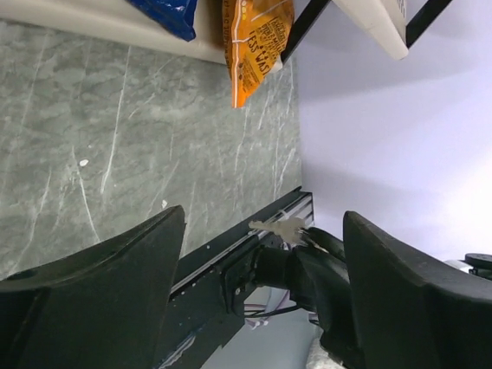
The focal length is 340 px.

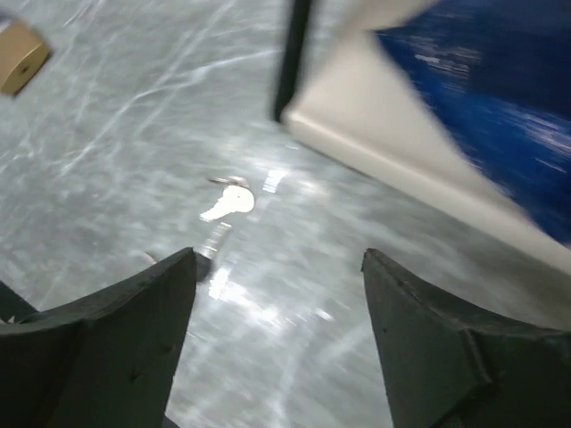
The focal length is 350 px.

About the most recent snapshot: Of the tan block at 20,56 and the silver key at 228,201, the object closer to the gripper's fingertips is the silver key.
